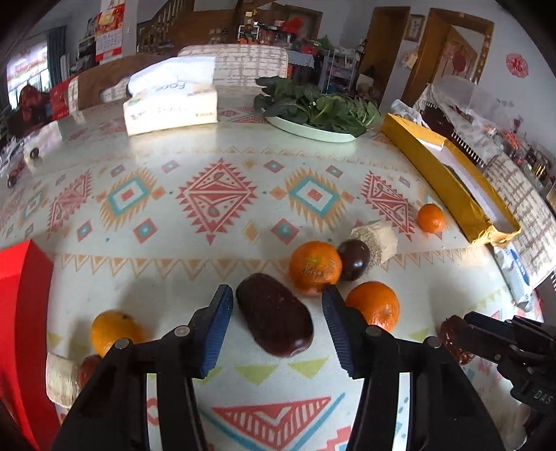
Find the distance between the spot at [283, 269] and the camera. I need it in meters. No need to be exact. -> 0.15 m
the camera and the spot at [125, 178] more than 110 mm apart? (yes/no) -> yes
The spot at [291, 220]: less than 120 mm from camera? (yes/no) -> no
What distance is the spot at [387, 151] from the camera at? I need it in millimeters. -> 315 mm
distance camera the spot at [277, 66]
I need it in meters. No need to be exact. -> 0.62 m
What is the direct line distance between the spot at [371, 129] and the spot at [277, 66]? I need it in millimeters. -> 519 mm
